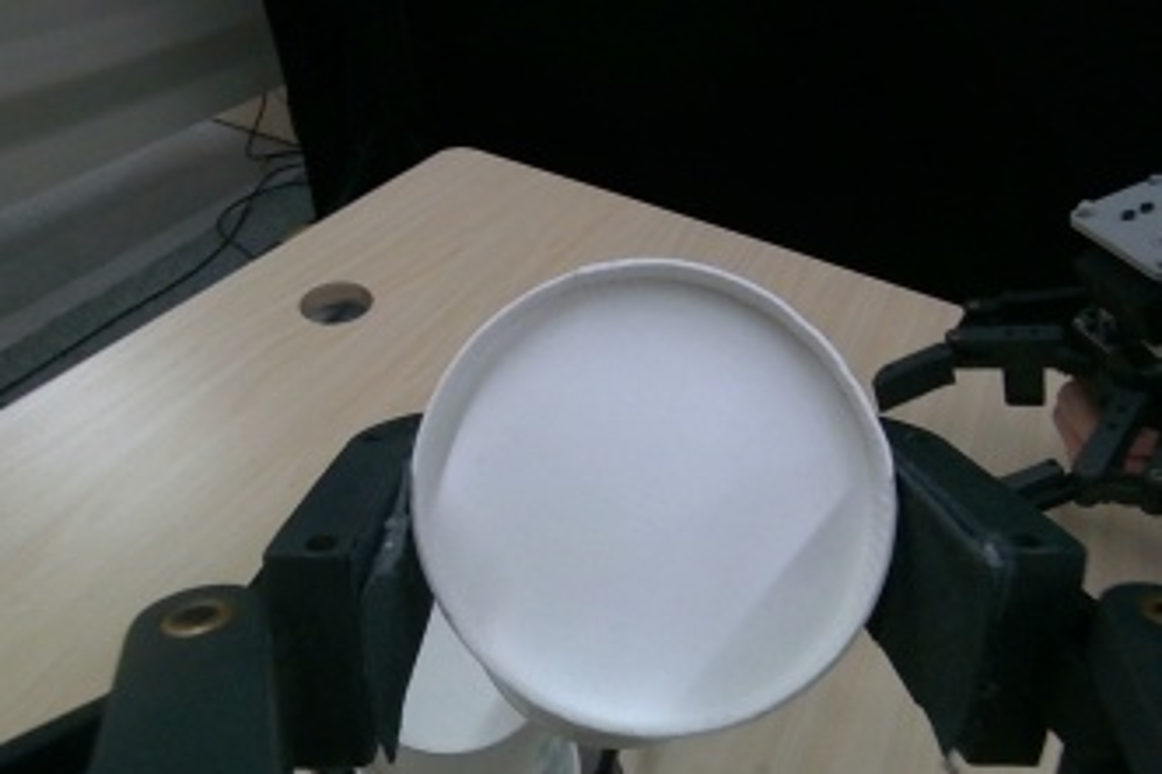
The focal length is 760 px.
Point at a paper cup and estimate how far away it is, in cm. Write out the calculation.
Pixel: (656, 495)
Edge pixels: (459, 629), (846, 371)
Span in the image = √((846 − 459)² + (629 − 371)²) = 465 px
Physical span ≈ 5.1 cm
Depth = focal length × physical span ÷ span in the image = 760 × 5.1 ÷ 465 = 8.3 cm
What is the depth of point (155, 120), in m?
1.49
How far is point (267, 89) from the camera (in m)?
1.69
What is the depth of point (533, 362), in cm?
8.6
